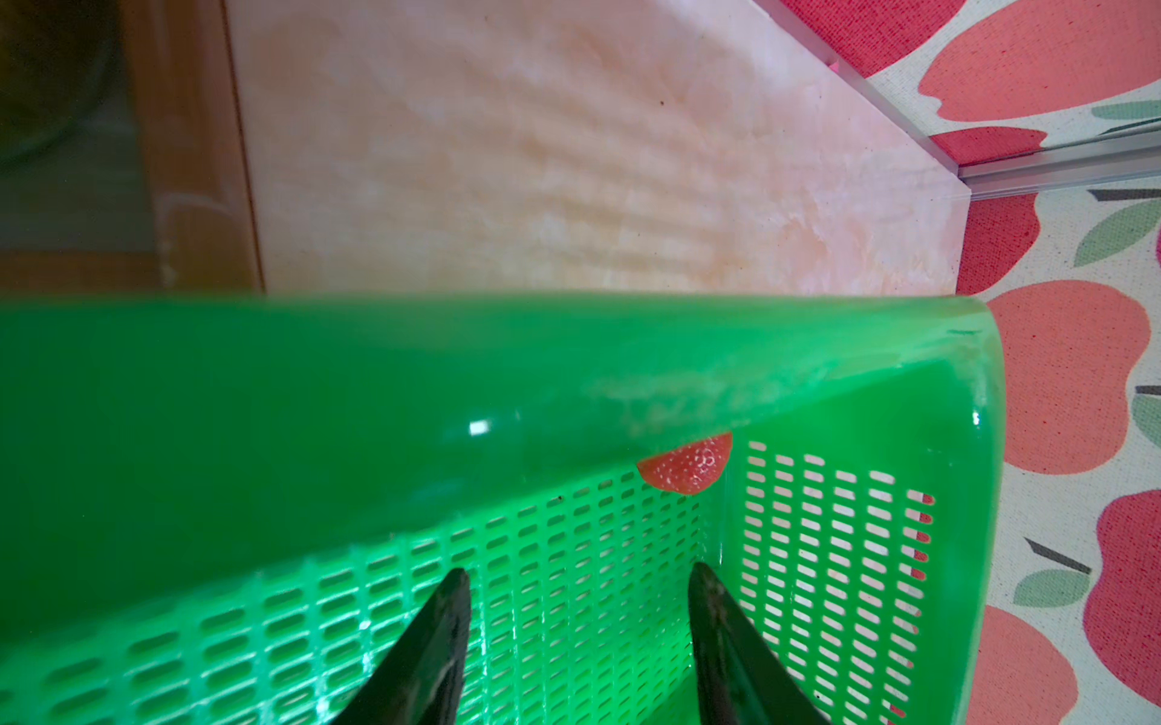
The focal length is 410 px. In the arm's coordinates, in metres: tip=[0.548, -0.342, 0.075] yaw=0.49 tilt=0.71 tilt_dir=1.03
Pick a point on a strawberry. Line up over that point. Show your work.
Strawberry: pixel (689, 469)
Where the gripper would land: (488, 503)
Gap right in the picture: about 0.067 m
Gap up in the picture: about 0.004 m
Picture right, in the arm's axes = (cos(yaw), sin(yaw)) = (cos(0.49), sin(0.49)) = (0.882, 0.471)
Picture up, in the arm's axes = (-sin(yaw), cos(yaw)) = (-0.471, 0.882)
Move = gap right * picture right + gap up * picture up = 0.067 * (0.882, 0.471) + 0.004 * (-0.471, 0.882) = (0.057, 0.035) m
New position = tip + move = (0.548, -0.342) + (0.057, 0.035) = (0.605, -0.307) m
Distance to move = sqrt(0.057^2 + 0.035^2) = 0.067 m
Lined up to begin with (within 0.02 m)? 0.067 >= 0.02, so no
